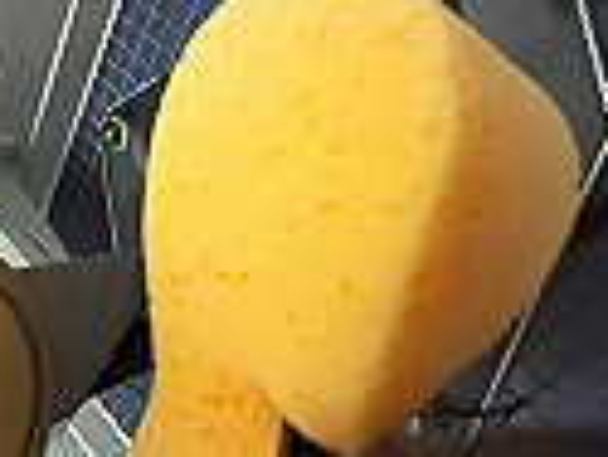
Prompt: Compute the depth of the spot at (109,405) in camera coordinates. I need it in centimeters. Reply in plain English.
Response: About 104.2 centimeters from the camera.

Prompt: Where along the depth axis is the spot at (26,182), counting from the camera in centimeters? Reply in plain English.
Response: About 106.7 centimeters.

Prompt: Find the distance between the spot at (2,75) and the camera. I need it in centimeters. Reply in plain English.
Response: 86.0 centimeters or so.

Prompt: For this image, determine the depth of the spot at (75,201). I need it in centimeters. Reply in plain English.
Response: Roughly 113.8 centimeters from the viewpoint.

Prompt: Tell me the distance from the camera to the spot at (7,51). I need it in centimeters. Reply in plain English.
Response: 83.9 centimeters or so.

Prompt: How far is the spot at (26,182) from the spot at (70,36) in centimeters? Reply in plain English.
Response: The distance is about 40.7 centimeters.

